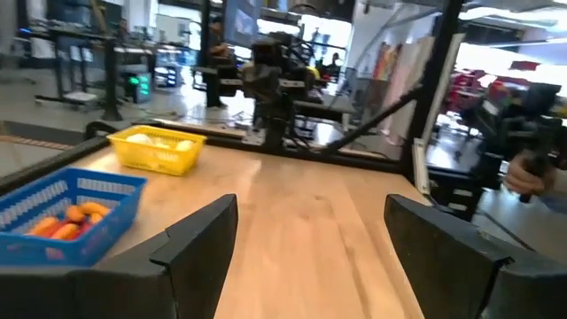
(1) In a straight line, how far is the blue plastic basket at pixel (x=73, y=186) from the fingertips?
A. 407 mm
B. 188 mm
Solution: A.
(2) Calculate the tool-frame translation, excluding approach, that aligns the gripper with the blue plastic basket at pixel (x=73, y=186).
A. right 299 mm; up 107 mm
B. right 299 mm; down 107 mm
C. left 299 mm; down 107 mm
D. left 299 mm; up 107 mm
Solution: C.
